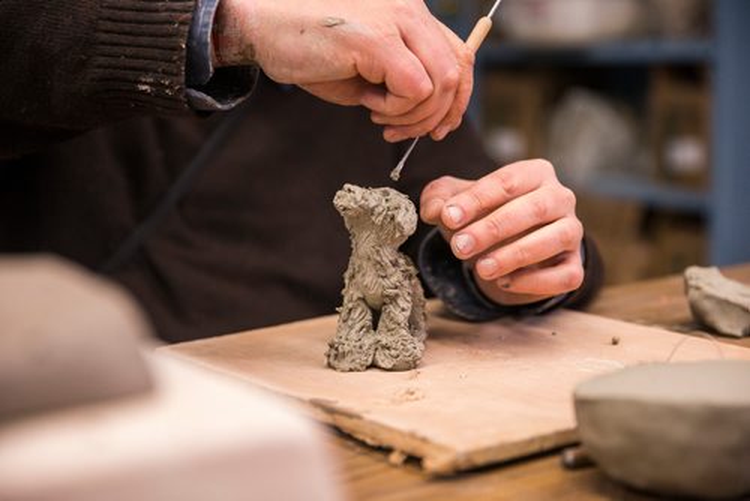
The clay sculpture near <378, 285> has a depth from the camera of 136.1 centimetres.
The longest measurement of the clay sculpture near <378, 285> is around 13.5 centimetres.
